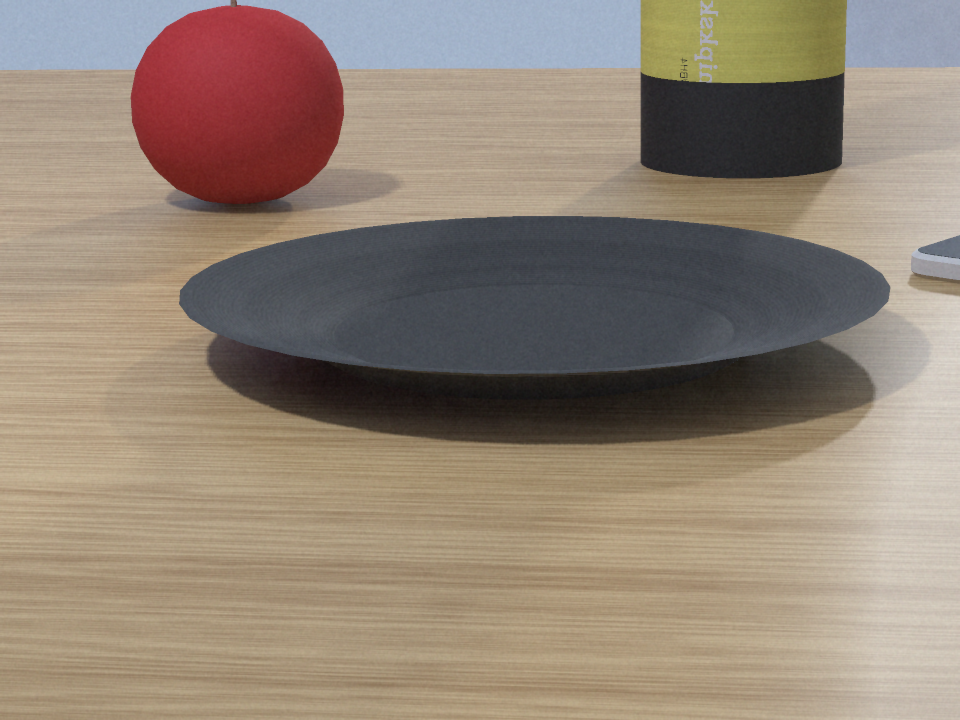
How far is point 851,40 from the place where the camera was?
6060 mm

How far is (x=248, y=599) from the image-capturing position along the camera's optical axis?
1.326ft

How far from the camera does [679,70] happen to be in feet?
2.82

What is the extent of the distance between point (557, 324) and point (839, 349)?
0.08 metres

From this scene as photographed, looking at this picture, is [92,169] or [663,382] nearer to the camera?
[663,382]

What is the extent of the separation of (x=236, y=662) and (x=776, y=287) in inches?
11.20

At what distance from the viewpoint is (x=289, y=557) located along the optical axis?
427 mm

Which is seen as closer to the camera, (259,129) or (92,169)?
(259,129)

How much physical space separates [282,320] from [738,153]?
0.33 m

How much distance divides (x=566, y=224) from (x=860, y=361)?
5.66 inches

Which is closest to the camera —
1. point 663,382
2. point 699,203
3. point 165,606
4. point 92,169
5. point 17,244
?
point 165,606

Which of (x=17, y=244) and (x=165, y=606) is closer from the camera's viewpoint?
(x=165, y=606)

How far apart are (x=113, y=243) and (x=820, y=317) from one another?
294 mm

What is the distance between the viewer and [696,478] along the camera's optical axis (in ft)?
1.55

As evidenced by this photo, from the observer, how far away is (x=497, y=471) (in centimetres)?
48.1

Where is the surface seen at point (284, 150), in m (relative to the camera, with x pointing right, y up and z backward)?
(-0.075, 0.080, -0.789)

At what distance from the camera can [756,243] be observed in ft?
2.13

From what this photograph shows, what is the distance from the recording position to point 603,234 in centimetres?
67.6

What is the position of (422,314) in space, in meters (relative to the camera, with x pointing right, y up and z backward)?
(-0.017, 0.014, -0.617)

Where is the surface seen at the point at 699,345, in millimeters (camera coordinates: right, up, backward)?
(62, 4, -575)

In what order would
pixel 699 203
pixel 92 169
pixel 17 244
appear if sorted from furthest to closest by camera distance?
pixel 92 169
pixel 699 203
pixel 17 244

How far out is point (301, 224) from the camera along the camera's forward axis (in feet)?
2.56

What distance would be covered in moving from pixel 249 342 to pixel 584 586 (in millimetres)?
154
